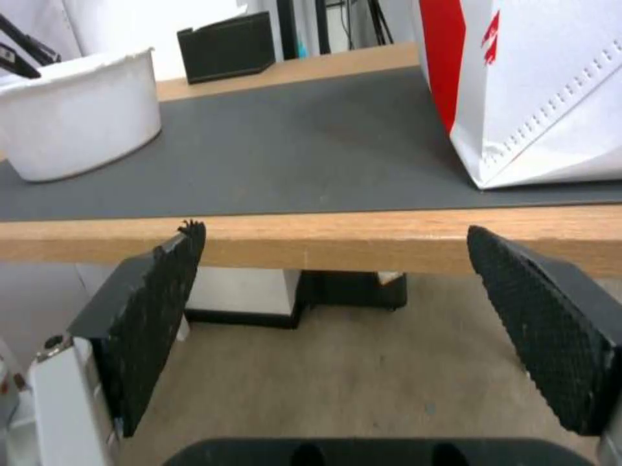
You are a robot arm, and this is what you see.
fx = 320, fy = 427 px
**The surface at <307, 164> closer than the surface at <280, 95>?**
yes

**Is the separation between the surface at <179, 264> and the camera under 7 cm?**
no

**What depth does the camera see the surface at <172, 270> at?**
10.5 cm

**Find the distance between the surface at <128, 41> and the camera.**
92.0 cm

**At what distance from the camera does the surface at <444, 367> appear?**
110.3 cm

